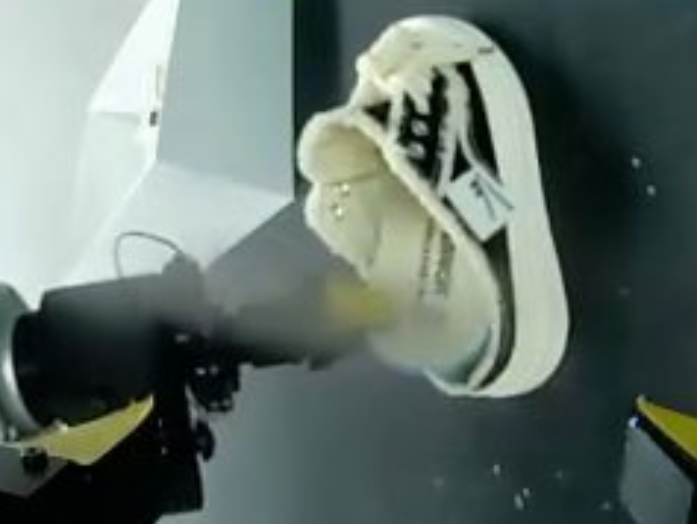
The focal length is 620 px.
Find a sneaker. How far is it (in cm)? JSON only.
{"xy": [419, 169], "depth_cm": 30.5}
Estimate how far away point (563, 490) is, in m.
0.293
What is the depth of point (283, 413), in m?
0.511
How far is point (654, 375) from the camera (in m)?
0.273
